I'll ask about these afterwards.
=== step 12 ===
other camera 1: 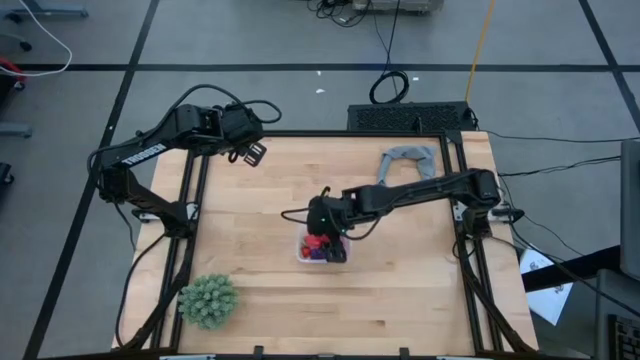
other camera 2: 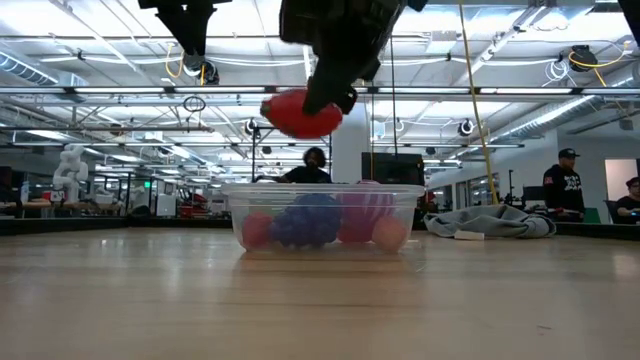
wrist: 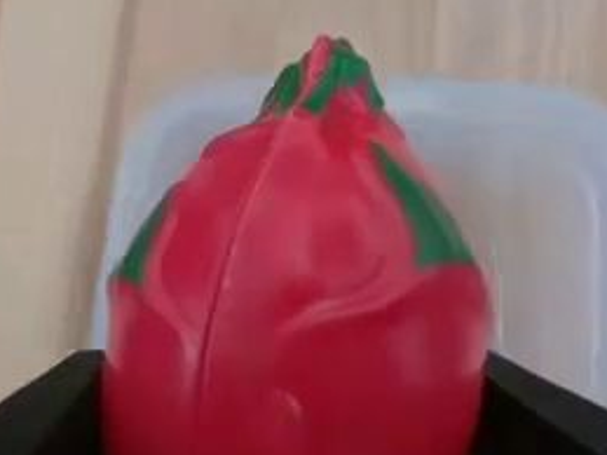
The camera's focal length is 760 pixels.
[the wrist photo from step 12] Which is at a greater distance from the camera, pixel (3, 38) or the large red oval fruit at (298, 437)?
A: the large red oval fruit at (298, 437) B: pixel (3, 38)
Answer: B
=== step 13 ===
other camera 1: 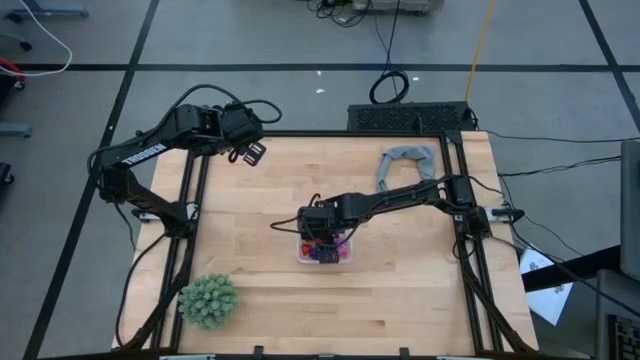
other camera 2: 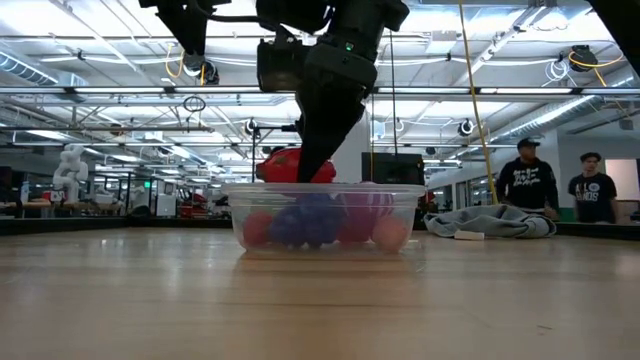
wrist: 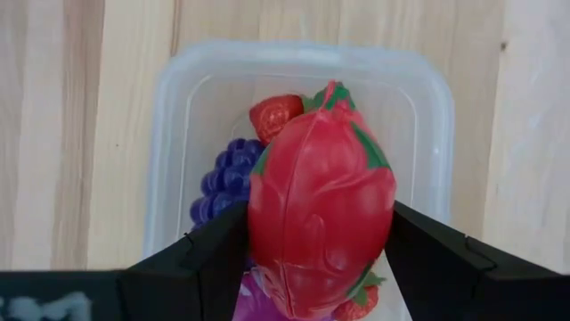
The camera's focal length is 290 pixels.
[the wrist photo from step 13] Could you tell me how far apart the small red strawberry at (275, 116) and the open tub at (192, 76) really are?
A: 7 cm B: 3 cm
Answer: A
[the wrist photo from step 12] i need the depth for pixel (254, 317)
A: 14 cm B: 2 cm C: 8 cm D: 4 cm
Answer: C
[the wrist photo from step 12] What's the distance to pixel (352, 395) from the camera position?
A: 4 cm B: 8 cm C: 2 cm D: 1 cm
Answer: B
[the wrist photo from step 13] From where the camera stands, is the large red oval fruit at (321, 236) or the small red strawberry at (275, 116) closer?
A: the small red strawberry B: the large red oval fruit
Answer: B
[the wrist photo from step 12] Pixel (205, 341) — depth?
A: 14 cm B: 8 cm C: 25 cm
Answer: B
